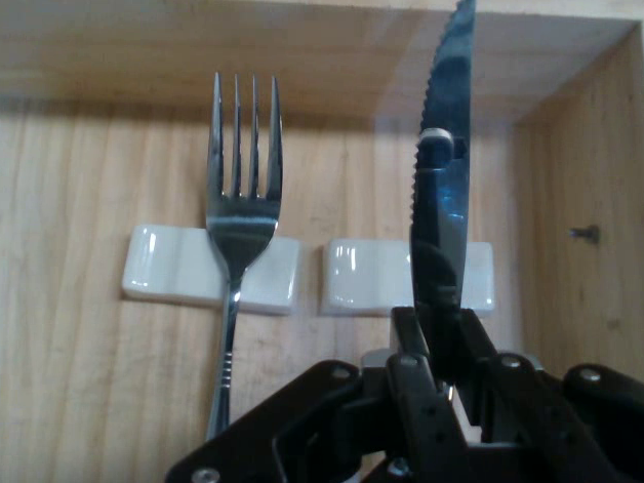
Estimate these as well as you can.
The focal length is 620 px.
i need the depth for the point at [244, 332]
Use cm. 28.0
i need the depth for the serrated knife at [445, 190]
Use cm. 17.6
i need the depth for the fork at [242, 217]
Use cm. 26.9
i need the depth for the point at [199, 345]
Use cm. 27.8
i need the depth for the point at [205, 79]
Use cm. 27.6
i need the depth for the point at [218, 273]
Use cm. 27.0
